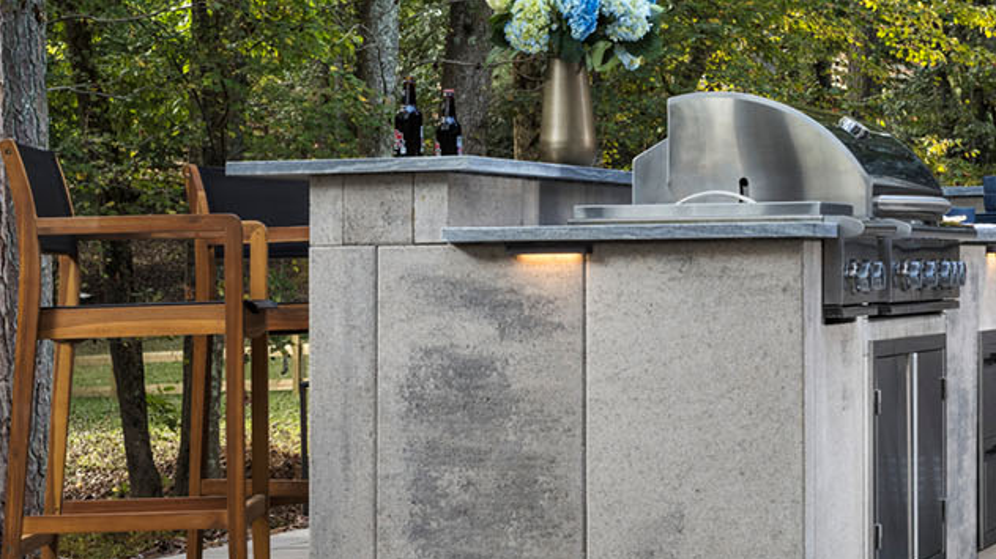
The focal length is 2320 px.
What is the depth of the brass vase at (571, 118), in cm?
593.0
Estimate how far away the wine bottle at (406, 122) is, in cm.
555.9
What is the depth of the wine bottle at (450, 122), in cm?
558.2
